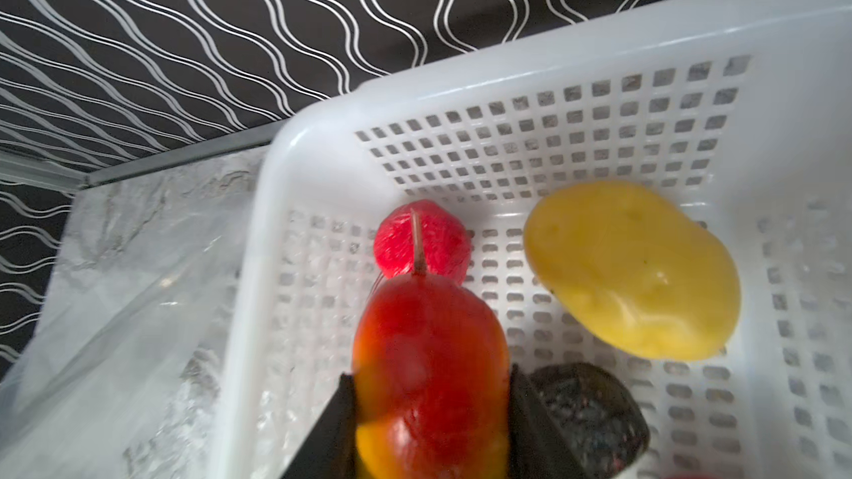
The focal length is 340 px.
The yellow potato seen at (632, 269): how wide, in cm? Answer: Just about 6.4 cm.
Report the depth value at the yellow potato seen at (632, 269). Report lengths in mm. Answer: Its depth is about 142 mm.
